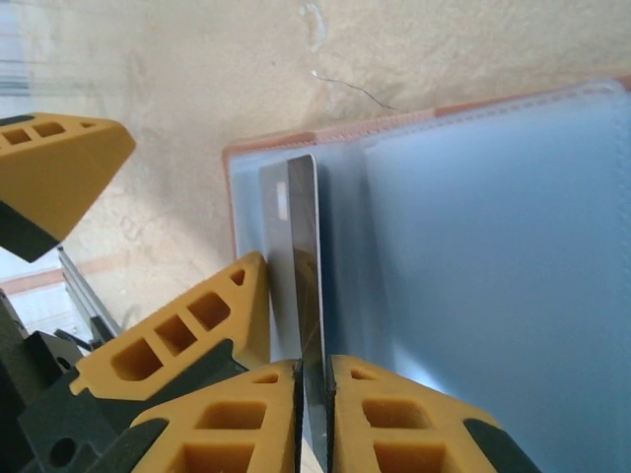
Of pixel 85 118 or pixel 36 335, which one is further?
pixel 85 118

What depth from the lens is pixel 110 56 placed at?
248 mm

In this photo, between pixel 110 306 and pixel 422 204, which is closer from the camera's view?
pixel 422 204

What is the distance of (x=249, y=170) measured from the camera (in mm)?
155

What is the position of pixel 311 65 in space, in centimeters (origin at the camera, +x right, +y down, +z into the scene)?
(-0.1, -5.1, 11.8)

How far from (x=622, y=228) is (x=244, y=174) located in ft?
0.41

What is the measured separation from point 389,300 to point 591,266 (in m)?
0.05

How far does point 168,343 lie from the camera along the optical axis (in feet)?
0.35

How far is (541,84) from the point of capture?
0.241 feet

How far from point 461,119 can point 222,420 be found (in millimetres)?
80

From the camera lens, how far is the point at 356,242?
11.4 cm

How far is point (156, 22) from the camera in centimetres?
18.9

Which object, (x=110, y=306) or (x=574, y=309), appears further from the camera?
(x=110, y=306)

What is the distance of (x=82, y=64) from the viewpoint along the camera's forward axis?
11.78 inches

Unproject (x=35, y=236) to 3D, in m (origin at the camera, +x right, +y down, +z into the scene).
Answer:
(-0.127, 0.001, 0.175)

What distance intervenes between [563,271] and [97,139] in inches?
7.03

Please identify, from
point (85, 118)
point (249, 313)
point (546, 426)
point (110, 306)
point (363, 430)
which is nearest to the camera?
point (363, 430)

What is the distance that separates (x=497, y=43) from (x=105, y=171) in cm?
17.0

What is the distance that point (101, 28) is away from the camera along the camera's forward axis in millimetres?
251

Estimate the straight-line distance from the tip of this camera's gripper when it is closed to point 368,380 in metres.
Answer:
0.02

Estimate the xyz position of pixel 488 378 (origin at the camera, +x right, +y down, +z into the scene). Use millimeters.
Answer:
(41, 34, 91)

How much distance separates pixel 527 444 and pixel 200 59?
0.574 feet

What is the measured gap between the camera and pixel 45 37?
37.0 cm

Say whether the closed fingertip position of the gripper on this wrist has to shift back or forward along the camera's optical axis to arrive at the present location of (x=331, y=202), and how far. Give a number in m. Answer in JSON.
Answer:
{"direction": "forward", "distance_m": 0.026}

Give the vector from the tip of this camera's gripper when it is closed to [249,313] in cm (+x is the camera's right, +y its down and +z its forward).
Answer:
(-1.9, -1.0, 2.1)

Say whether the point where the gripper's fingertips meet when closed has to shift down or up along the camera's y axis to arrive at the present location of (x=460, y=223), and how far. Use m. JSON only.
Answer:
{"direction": "up", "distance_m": 0.036}

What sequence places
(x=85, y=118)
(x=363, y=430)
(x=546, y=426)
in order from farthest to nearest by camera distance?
(x=85, y=118), (x=546, y=426), (x=363, y=430)
